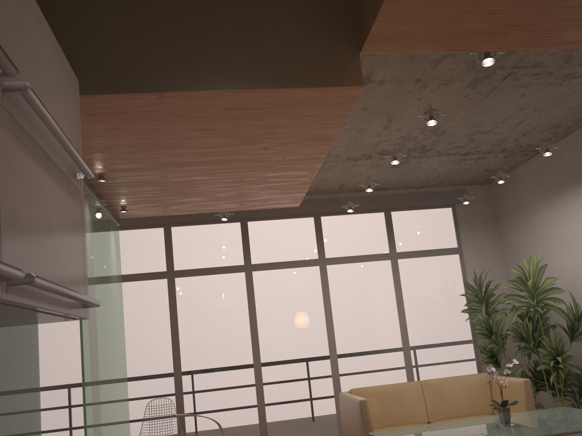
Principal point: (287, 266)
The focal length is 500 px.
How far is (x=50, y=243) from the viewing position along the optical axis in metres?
1.17

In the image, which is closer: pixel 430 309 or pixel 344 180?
pixel 344 180

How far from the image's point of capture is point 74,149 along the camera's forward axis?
1.26 metres

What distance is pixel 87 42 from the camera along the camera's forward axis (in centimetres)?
234

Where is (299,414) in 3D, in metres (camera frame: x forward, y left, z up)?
(6.50, -0.15, -1.91)

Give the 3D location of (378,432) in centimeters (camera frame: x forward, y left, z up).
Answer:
(430, -78, -143)

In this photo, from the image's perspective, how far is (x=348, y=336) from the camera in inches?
266

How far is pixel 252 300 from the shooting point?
21.8 ft

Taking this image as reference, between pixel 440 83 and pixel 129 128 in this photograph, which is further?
pixel 440 83

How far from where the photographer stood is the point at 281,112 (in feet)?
8.81

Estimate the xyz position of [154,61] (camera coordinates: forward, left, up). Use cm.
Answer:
(237, 63, 97)

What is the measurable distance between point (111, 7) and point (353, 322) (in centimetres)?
513

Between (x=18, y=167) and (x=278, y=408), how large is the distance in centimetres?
586

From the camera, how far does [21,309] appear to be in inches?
41.6

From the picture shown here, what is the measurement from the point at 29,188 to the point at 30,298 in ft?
0.78

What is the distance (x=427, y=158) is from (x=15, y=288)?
5.65 meters

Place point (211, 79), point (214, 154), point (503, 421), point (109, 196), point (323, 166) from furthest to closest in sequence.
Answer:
point (323, 166) > point (503, 421) > point (109, 196) > point (214, 154) > point (211, 79)

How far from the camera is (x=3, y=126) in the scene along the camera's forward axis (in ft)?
3.10

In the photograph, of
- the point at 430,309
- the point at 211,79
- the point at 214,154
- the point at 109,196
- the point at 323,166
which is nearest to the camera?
the point at 211,79

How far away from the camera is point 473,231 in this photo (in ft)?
23.8

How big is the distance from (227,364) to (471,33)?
500cm

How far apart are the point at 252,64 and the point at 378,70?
5.78 feet

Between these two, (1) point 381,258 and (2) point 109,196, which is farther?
(1) point 381,258
